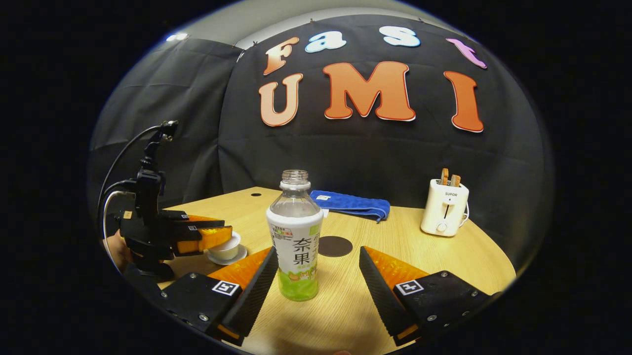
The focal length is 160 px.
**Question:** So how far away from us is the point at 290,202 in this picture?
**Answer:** 14.3cm

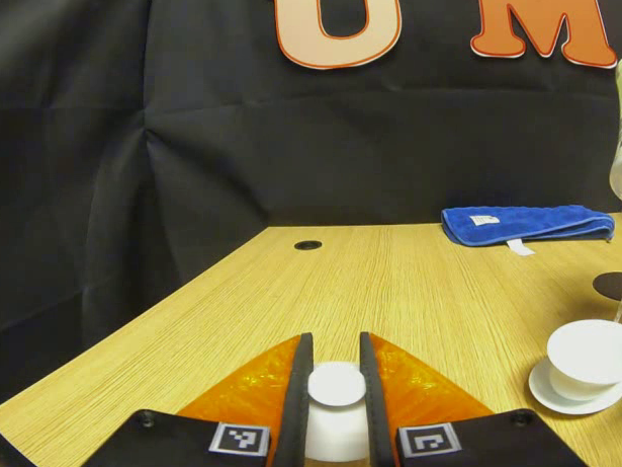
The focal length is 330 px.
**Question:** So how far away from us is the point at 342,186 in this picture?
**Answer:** 71.8cm

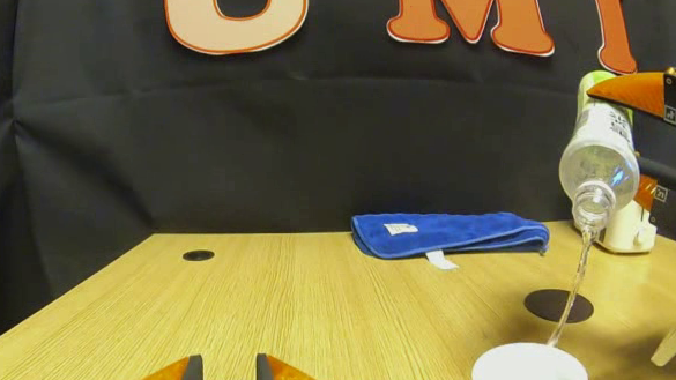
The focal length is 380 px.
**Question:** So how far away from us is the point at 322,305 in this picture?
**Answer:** 43.8cm

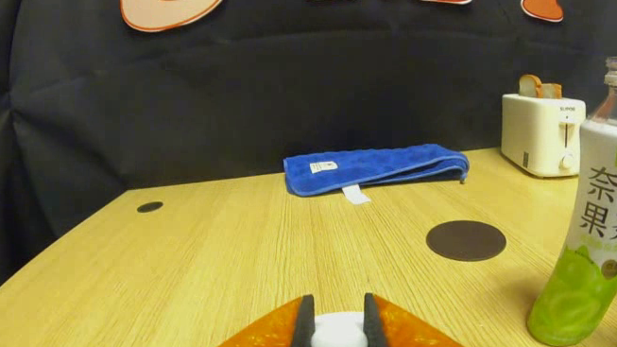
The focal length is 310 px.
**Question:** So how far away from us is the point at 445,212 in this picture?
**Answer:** 39.9cm

